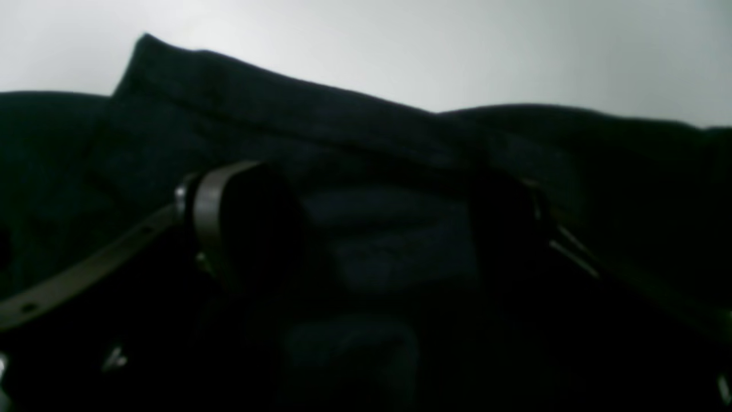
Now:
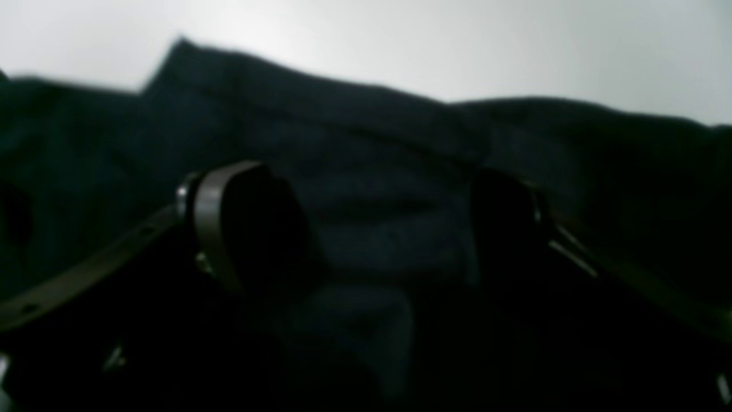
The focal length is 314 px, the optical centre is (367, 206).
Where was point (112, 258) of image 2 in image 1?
on the gripper
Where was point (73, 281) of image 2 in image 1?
on the gripper
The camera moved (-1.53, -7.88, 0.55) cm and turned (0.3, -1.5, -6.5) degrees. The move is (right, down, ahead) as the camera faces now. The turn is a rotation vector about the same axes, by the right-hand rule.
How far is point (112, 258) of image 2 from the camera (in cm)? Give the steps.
Match in image 1: it moves with the camera, so can't triangulate
Depth ≈ 5.8 cm
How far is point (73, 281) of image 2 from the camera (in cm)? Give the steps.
Match in image 1: it moves with the camera, so can't triangulate
Depth ≈ 5.2 cm
